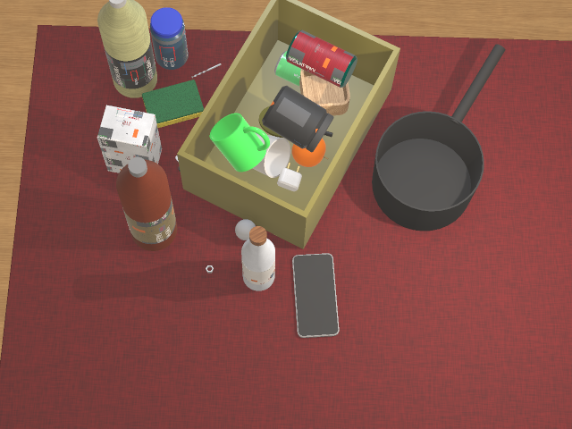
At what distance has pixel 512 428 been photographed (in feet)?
6.915

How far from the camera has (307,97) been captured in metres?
2.258

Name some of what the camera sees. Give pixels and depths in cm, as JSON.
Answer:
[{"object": "charger", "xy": [290, 179], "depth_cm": 220.0}, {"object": "sponge", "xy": [173, 103], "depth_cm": 229.3}]

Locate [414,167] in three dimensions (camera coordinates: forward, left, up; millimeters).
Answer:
(2278, -248, 91)

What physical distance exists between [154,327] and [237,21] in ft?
4.812

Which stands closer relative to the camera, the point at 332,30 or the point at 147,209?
the point at 147,209

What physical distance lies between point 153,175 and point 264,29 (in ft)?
1.406

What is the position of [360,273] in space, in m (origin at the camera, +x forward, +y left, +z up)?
(2.205, -0.140, -0.110)

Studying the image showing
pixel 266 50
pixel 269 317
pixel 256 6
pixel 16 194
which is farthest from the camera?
pixel 256 6

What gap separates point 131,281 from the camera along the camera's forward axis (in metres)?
2.192

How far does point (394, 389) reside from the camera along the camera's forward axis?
6.986ft

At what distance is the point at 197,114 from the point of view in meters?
2.299

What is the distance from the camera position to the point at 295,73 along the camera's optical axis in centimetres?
229.3

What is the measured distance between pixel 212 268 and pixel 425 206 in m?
0.425

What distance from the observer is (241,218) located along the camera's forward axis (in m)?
2.239

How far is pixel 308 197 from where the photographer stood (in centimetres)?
225.4

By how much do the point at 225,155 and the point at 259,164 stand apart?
3.21 inches

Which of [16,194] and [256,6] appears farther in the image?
[256,6]
